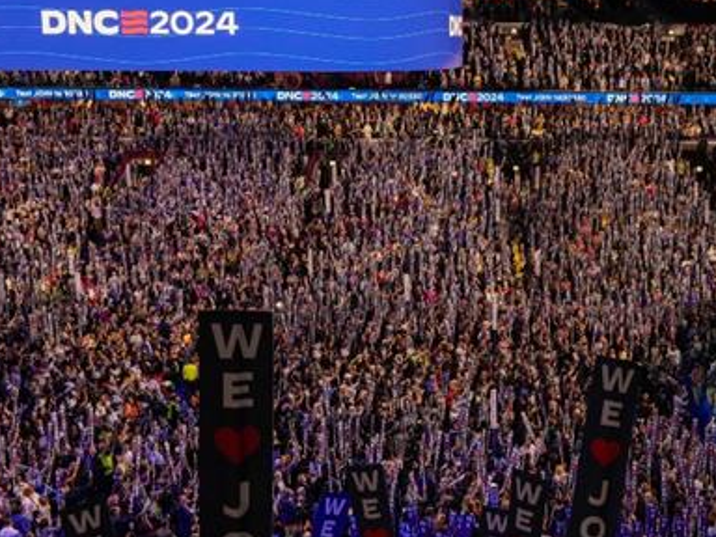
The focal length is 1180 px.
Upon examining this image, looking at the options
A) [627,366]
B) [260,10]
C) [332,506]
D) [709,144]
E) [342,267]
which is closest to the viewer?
[627,366]

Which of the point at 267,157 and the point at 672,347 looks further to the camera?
the point at 267,157

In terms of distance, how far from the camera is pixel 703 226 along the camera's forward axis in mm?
24129

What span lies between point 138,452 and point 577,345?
24.5 feet

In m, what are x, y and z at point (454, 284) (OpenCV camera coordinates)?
(1.72, 0.28, 21.01)

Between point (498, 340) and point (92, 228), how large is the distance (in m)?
10.0

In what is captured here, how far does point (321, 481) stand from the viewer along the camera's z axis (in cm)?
1363

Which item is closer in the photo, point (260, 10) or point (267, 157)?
point (260, 10)

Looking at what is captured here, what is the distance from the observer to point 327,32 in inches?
683

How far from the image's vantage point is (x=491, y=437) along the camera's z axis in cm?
1511

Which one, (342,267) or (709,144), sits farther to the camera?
(709,144)

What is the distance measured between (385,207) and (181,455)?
1206 centimetres

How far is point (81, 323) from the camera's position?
19.8 metres

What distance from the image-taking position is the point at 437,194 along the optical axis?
26.8 metres

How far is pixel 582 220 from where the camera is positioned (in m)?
25.6

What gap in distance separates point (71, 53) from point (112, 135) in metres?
14.3

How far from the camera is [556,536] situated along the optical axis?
13.0 meters

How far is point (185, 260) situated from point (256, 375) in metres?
16.7

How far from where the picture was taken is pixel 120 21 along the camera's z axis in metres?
17.1

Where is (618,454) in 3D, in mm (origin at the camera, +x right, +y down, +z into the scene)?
(1575, 1128, 7062)

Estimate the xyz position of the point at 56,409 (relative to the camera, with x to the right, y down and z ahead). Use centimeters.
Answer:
(-369, 174, 1568)

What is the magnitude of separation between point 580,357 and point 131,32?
8184mm

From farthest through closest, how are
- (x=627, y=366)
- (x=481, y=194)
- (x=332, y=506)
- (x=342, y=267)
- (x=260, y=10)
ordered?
(x=481, y=194), (x=342, y=267), (x=260, y=10), (x=332, y=506), (x=627, y=366)
